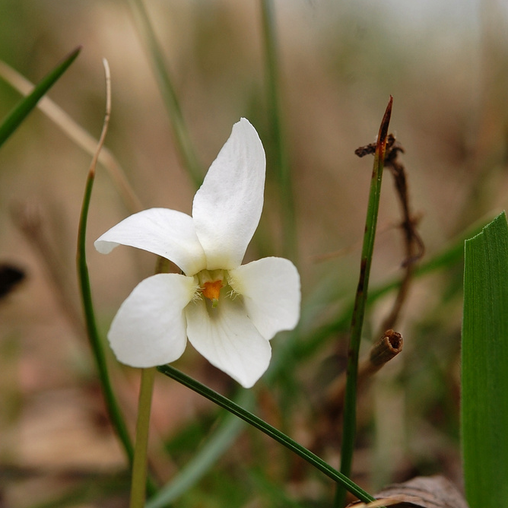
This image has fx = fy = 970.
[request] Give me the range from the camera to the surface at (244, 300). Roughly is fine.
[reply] 94 mm
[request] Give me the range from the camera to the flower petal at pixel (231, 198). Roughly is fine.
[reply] 91 mm
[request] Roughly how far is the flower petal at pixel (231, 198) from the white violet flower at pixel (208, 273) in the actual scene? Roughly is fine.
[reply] 8 mm
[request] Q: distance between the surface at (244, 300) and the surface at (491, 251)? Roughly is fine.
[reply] 27 mm
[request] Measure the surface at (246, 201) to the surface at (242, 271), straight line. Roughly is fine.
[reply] 7 mm
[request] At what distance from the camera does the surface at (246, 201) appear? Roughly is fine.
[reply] 91 mm
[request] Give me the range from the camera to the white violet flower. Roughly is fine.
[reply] 94 mm
